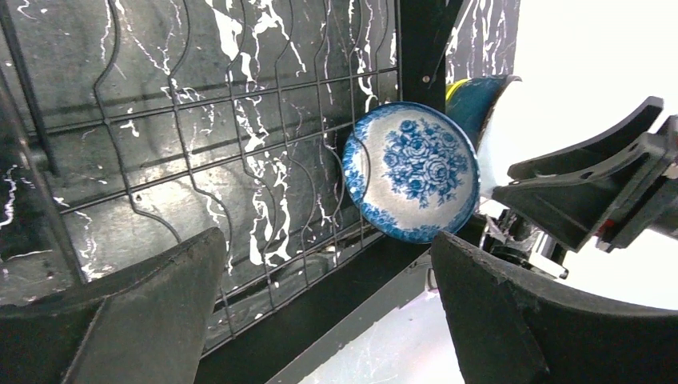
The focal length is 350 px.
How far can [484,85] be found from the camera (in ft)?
1.042

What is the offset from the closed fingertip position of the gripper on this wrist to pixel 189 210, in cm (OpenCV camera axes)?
(-9.3, -0.8, 7.9)

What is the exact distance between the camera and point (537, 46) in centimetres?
60.4

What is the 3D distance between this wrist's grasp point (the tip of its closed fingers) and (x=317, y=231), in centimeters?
17.2

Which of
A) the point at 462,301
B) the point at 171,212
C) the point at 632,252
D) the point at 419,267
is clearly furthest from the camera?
the point at 632,252

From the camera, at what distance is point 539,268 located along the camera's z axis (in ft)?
1.270

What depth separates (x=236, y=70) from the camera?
23.3cm

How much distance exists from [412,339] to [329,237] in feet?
0.889

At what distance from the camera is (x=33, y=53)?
0.160m

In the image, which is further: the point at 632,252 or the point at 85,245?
the point at 632,252

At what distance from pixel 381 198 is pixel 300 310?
123mm

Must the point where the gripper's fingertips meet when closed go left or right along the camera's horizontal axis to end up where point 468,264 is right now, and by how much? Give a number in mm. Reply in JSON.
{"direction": "right", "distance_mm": 46}

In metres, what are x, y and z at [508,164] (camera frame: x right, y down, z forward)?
(0.165, -0.029, 0.321)

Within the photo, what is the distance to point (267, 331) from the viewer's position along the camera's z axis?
0.270 metres

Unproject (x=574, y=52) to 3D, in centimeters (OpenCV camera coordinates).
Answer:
(40.3, -23.8, 56.9)

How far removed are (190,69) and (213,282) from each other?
5.58 inches

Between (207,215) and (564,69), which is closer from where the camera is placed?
(207,215)

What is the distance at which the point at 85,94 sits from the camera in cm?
17.7

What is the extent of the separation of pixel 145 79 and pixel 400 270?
24.8 cm

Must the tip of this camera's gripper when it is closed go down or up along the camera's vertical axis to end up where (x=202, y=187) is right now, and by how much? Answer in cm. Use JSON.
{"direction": "up", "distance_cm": 2.3}

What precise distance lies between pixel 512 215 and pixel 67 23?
44.9 centimetres

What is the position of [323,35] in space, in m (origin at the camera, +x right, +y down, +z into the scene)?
(-0.008, -0.130, 0.280)

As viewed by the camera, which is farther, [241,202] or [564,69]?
[564,69]

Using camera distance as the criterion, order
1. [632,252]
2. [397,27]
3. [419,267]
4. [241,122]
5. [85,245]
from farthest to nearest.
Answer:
[632,252] → [419,267] → [397,27] → [241,122] → [85,245]

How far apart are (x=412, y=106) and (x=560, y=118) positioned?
0.481m

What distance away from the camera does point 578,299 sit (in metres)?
0.074

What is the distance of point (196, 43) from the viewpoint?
0.211m
